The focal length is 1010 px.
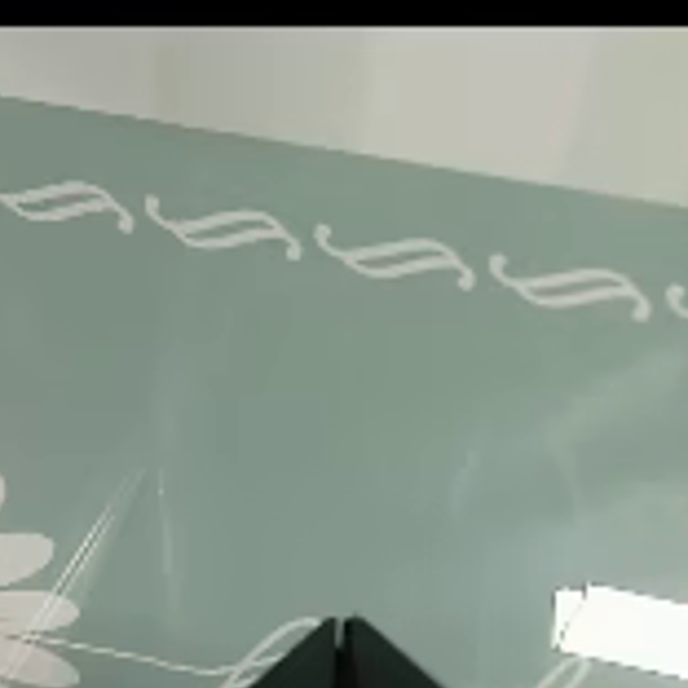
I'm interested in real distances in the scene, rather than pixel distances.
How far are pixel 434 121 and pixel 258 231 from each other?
4.7 cm

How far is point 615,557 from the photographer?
0.815ft

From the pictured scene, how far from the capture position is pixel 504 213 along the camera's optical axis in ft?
0.722

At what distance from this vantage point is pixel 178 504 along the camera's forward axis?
258mm

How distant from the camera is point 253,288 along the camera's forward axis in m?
0.235

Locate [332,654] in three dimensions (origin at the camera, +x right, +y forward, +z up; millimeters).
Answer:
(-2, 170, -53)

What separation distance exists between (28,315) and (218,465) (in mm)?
58

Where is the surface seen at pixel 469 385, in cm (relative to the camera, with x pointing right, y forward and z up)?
(2.9, 23.6, -1.0)

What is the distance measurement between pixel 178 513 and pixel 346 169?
99 millimetres

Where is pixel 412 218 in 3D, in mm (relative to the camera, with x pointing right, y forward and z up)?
(15, 223, 27)

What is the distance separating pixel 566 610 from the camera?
0.257 m

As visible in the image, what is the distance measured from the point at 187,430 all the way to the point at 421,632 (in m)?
0.083

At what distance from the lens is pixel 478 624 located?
0.261 m

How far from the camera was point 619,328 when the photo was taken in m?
0.227

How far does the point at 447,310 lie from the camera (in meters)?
0.230

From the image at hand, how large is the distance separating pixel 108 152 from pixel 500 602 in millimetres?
146

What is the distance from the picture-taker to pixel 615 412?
233mm

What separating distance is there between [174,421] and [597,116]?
0.392 feet
